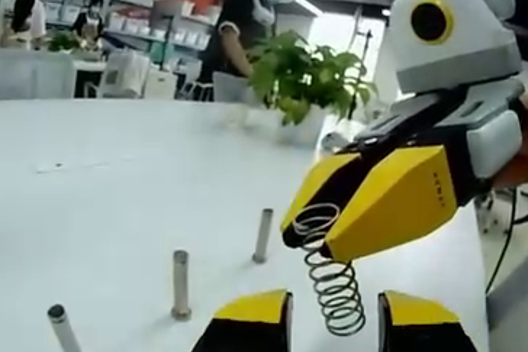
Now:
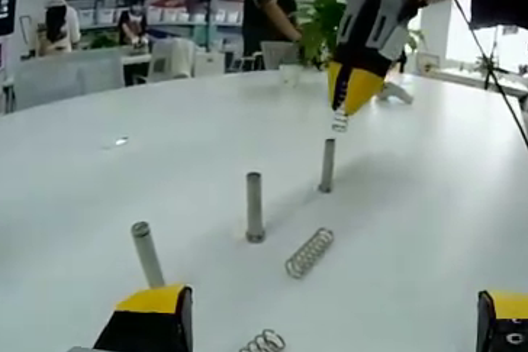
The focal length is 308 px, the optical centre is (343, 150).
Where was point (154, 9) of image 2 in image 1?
[117, 16]
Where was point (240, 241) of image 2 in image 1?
[165, 316]
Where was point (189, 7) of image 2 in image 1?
[151, 21]
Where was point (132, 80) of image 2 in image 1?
[83, 87]
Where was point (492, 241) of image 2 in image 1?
hidden
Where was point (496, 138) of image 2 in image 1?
hidden
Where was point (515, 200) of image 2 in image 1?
[458, 277]
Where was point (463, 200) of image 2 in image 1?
[404, 278]
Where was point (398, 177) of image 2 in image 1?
hidden
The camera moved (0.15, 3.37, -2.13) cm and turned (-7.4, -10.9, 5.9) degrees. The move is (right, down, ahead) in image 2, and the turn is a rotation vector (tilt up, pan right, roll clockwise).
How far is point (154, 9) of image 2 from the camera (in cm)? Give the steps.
Same point in image 1: (117, 16)
Lens distortion: too large to triangulate
Depth ~ 344.7 cm
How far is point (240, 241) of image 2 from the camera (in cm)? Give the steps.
Same point in image 1: (165, 316)
Lens distortion: too large to triangulate
Depth ~ 23.5 cm
